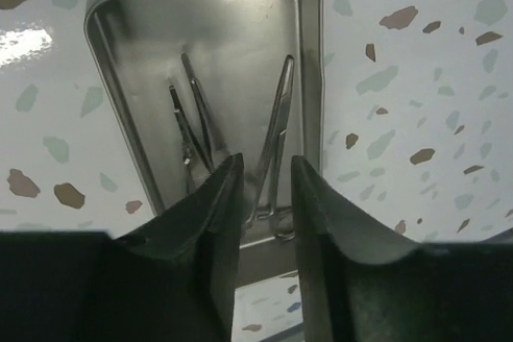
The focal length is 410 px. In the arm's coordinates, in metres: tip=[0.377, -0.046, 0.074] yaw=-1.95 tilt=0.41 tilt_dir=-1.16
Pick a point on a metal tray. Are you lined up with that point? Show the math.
Metal tray: at (239, 5)
Where the gripper would land: (229, 82)
Offset right in the image ≈ 0.006 m
Offset up in the image ≈ 0.038 m
Image right, in the arm's axes = (cos(yaw), sin(yaw)) = (cos(-1.95), sin(-1.95)) = (-0.370, -0.929)
Image up, in the arm's axes = (-sin(yaw), cos(yaw)) = (0.929, -0.370)
Move = offset right × image right + offset up × image up = 0.006 × (-0.370, -0.929) + 0.038 × (0.929, -0.370) = (0.033, -0.020) m
Goal = tip + move = (0.377, -0.046) + (0.033, -0.020) = (0.410, -0.066) m
Length of the move = √(0.033² + (-0.020)²) = 0.039 m
Lined up (within 0.02 m)? 0.039 ≥ 0.02, so no
